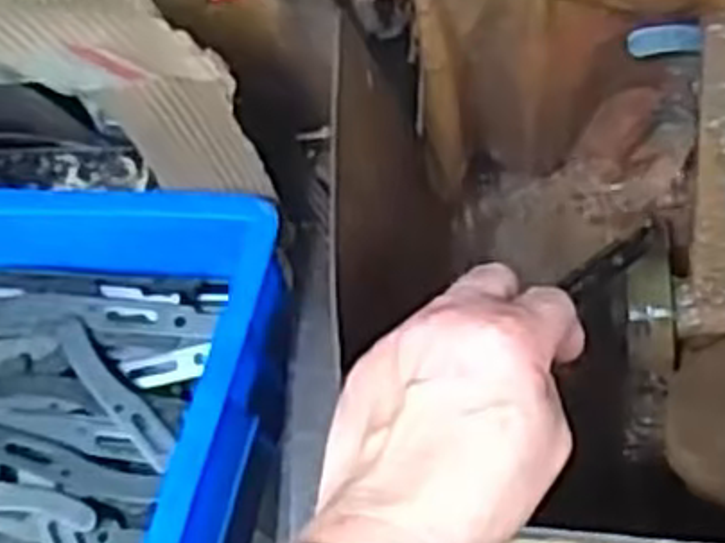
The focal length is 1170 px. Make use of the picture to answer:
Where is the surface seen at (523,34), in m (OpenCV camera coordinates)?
(0.073, -0.108, 0.524)

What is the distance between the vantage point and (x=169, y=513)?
1.770 feet

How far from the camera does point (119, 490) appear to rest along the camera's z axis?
62.6cm

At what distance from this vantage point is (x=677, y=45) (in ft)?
1.817

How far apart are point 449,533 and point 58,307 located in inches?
13.24

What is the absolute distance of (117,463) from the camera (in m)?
0.629

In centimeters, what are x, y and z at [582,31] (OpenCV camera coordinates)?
(10.2, -11.2, 53.0)

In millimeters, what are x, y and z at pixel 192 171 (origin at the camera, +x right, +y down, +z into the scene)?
(-78, -50, 597)

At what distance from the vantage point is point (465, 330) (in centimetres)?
41.1

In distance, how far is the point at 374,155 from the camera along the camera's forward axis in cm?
52.7

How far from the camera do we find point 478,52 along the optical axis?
0.555m

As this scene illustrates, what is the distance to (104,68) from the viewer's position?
20.48 inches

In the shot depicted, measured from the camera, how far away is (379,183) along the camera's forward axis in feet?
1.718
